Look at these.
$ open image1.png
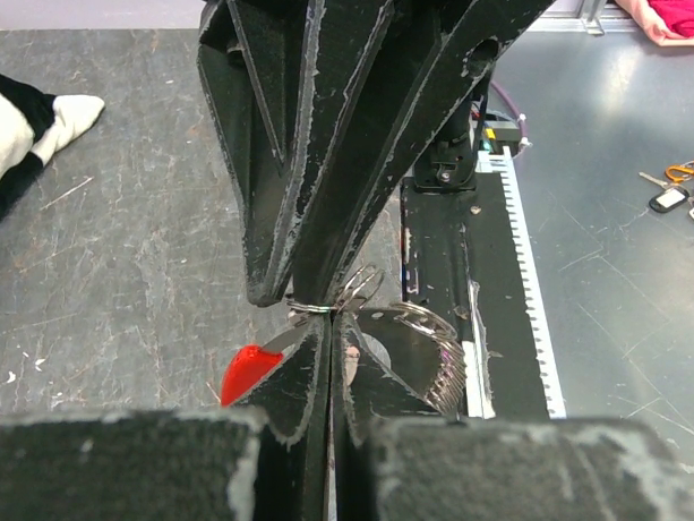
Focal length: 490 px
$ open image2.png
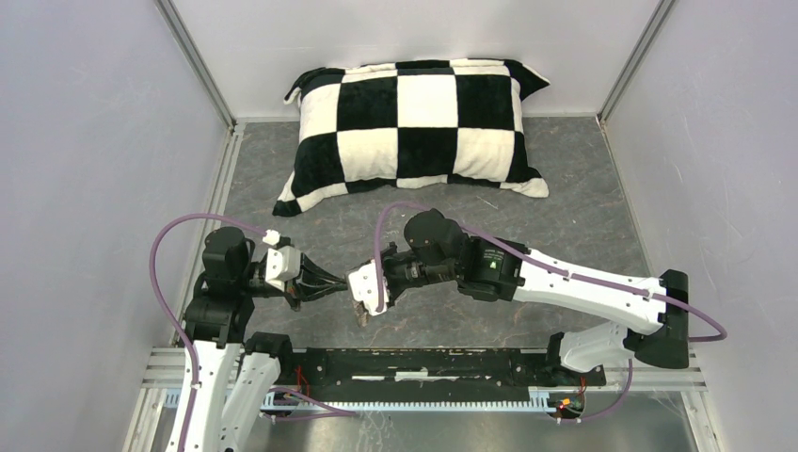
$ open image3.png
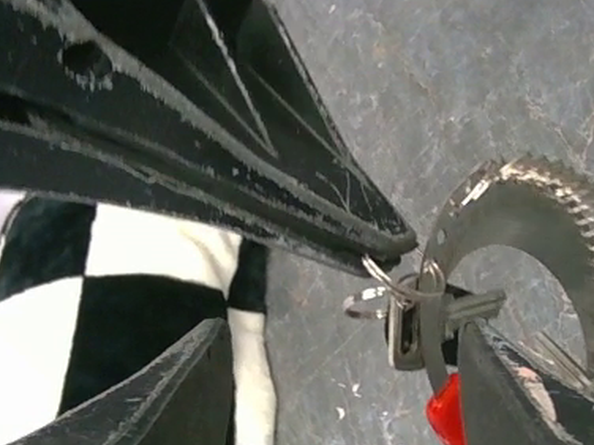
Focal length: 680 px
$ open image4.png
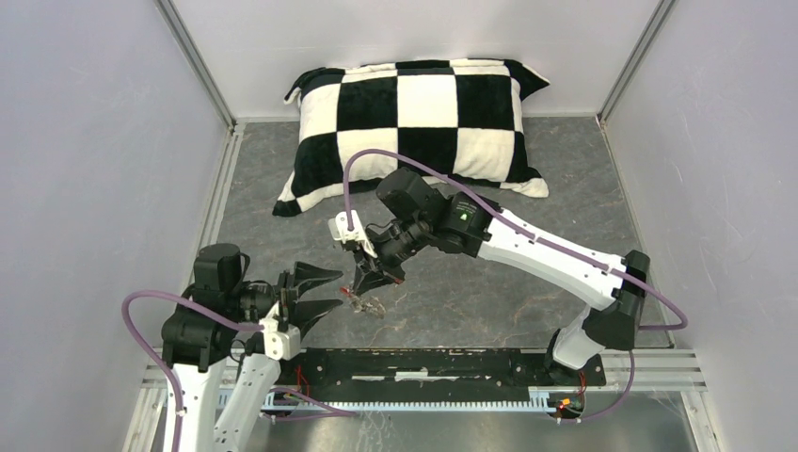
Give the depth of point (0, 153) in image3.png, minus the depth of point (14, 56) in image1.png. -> -60.9 centimetres.
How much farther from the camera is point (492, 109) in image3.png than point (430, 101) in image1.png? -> 41.0 centimetres.
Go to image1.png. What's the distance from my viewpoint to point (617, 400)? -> About 40.8 centimetres.
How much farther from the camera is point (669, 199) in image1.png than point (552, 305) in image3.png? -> 10.2 centimetres.
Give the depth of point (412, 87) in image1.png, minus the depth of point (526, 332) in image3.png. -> -32.2 centimetres.
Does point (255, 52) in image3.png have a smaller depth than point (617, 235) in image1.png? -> Yes.
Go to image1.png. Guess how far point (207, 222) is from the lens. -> About 53.6 centimetres.
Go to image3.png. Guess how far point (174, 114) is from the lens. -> About 14.1 centimetres.
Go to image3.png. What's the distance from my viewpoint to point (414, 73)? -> About 62.2 centimetres.
